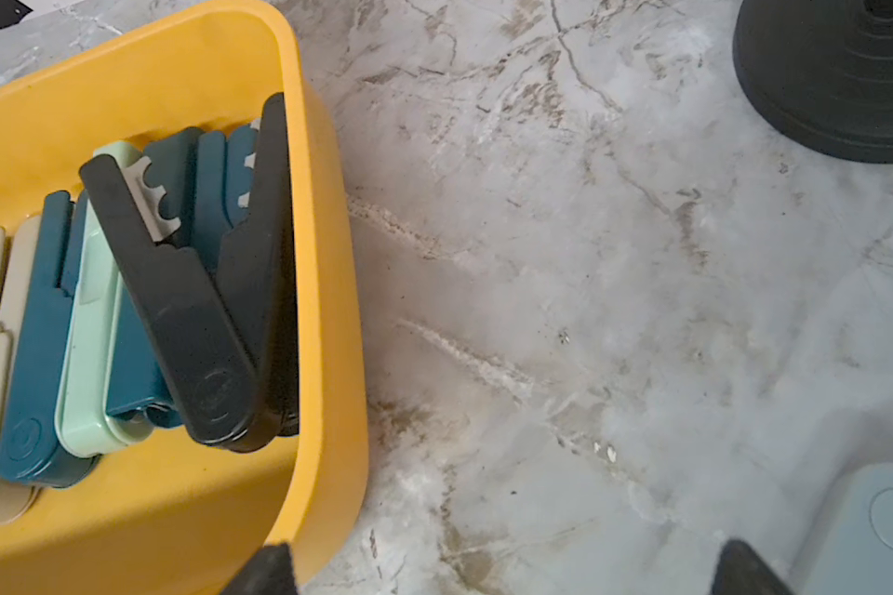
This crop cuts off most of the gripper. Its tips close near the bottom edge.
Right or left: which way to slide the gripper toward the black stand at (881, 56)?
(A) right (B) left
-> (A)
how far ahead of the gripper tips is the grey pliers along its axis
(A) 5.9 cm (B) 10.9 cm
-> (A)
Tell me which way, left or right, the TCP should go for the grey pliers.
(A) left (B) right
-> (B)
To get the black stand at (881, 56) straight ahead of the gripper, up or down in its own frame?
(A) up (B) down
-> (A)
